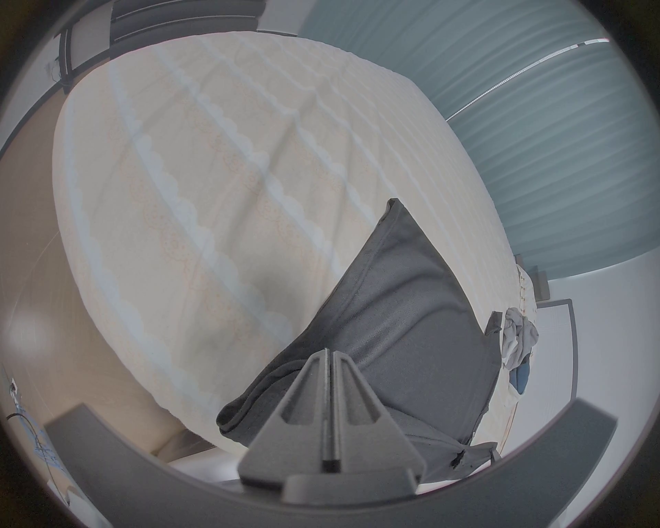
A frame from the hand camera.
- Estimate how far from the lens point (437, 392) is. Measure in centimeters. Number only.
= 19.4
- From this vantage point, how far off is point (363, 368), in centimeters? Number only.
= 15.0
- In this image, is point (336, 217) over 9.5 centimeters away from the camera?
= yes
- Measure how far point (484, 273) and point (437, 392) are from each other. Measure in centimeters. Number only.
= 38.2
